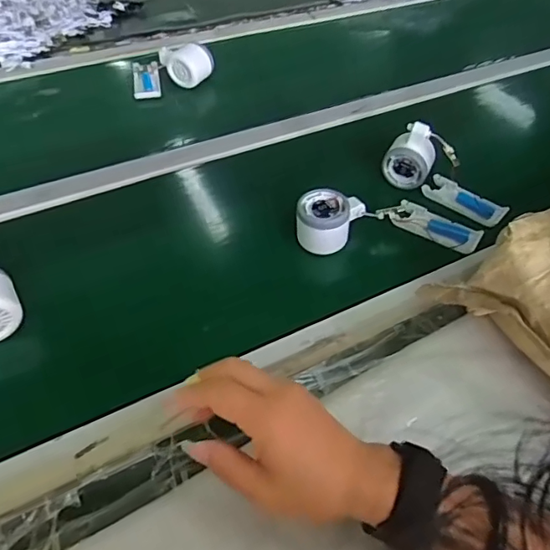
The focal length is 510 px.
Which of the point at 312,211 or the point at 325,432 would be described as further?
the point at 312,211

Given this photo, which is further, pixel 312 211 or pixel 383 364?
pixel 312 211

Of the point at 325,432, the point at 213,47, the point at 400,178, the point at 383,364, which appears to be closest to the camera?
the point at 325,432

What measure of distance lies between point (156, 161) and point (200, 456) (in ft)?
1.620

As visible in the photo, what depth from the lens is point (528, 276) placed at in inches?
15.82

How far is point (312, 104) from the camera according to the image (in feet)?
2.890

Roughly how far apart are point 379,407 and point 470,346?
0.104 metres

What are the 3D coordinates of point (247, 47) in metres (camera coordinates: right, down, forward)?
(-0.044, -0.371, 0.820)

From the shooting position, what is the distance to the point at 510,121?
6.094ft

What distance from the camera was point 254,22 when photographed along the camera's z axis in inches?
38.53

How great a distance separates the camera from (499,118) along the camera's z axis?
1.899 meters

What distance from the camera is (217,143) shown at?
2.559ft

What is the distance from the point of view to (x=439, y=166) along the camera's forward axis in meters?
0.622

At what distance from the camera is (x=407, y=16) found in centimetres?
106.9

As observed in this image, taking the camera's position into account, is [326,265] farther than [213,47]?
No

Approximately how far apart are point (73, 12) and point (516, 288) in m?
0.943

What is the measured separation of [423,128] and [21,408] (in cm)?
53.8

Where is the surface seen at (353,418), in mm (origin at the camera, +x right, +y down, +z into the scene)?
(69, 123, 444)

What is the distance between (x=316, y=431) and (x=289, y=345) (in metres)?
0.170

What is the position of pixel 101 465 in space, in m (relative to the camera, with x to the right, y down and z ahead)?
(-0.136, 0.150, 0.438)

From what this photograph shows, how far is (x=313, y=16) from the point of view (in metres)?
1.015

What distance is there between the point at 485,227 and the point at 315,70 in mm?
444

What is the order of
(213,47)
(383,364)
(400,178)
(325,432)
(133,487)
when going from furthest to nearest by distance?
1. (213,47)
2. (400,178)
3. (383,364)
4. (133,487)
5. (325,432)
